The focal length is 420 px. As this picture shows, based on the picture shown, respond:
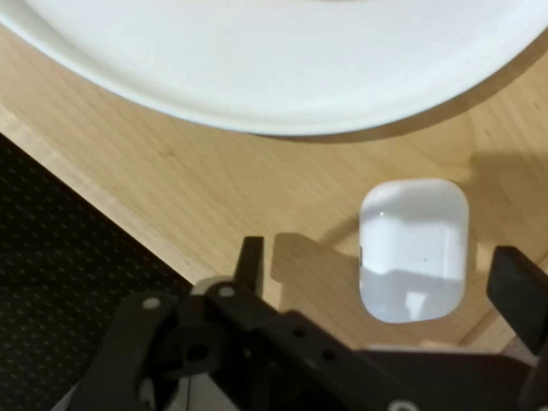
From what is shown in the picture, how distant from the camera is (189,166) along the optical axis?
0.548 ft

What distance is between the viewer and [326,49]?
0.506ft

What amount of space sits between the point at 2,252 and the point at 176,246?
2.957 feet

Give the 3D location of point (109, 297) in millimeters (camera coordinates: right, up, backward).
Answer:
(-365, -206, -963)

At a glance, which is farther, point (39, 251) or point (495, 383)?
point (39, 251)

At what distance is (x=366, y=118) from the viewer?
0.502ft

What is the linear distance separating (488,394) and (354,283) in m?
0.107

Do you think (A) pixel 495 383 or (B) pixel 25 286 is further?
(B) pixel 25 286

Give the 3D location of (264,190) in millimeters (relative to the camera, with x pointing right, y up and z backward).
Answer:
(-4, 6, -173)

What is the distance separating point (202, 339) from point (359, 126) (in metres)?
0.091

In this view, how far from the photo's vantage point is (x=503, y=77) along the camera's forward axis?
172 millimetres

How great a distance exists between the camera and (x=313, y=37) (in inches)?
6.01

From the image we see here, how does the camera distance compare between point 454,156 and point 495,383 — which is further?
point 454,156

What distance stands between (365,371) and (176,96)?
0.113 metres

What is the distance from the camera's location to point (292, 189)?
0.174m

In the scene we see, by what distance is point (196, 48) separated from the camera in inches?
5.81

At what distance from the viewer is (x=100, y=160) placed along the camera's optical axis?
163mm

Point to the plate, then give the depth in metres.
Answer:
(282, 63), 0.153 metres
